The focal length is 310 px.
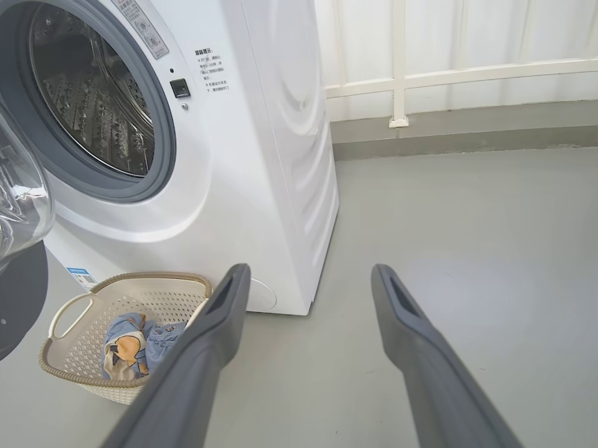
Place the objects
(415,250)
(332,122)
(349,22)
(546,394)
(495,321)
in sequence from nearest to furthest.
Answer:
(546,394)
(495,321)
(415,250)
(349,22)
(332,122)

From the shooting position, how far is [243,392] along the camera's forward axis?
508 millimetres

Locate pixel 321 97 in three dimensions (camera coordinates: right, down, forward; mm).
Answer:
(50, -272, 662)

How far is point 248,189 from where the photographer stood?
17.04 inches

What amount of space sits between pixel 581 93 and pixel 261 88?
3.981 feet

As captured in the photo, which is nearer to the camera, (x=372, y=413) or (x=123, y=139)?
(x=372, y=413)

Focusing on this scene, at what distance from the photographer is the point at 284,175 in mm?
464

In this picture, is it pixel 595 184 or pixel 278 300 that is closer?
pixel 278 300

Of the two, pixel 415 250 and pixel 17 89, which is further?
pixel 415 250

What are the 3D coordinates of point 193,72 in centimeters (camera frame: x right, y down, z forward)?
(-11.9, -17.3, 35.0)

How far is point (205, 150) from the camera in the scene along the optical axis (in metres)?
0.424

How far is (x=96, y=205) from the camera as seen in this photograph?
56.1cm

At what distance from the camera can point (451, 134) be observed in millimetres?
1005

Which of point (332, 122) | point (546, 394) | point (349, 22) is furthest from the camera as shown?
point (332, 122)

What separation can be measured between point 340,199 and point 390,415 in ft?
2.002

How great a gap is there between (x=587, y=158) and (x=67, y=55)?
1275 millimetres

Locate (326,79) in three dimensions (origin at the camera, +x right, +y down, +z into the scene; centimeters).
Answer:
(10.1, -52.3, 111.1)

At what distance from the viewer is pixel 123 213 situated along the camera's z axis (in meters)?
0.557

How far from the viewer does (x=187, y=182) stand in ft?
1.550

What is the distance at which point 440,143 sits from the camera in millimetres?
1027

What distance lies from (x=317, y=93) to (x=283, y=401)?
56.5 centimetres

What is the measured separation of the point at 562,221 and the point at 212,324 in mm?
861

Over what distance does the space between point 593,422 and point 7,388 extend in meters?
0.993
